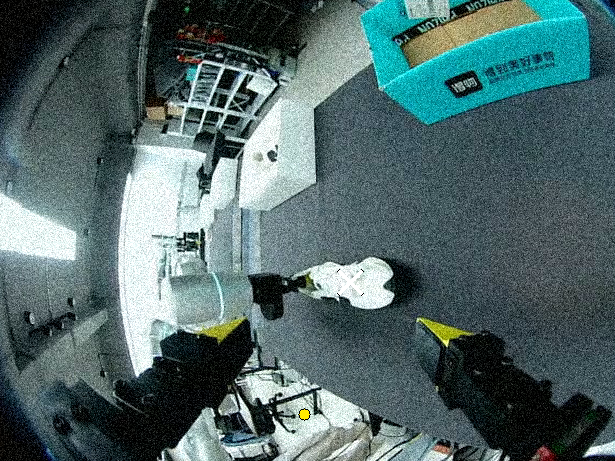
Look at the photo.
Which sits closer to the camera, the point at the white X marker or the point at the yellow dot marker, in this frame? the point at the white X marker
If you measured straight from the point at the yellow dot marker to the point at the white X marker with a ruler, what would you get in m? 2.68 metres
